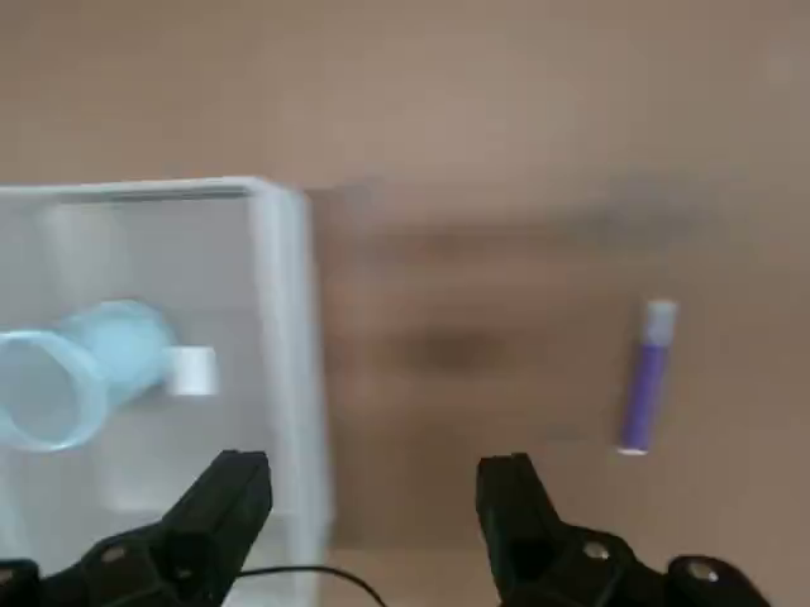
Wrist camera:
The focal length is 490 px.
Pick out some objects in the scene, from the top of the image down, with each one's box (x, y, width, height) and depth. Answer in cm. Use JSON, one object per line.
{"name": "white plastic bin", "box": [0, 178, 333, 429], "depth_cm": 40.1}
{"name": "light blue cup", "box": [0, 300, 173, 151], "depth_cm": 39.5}
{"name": "purple marker", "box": [619, 300, 58, 155], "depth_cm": 39.2}
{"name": "small white block", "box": [168, 346, 51, 50], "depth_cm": 42.8}

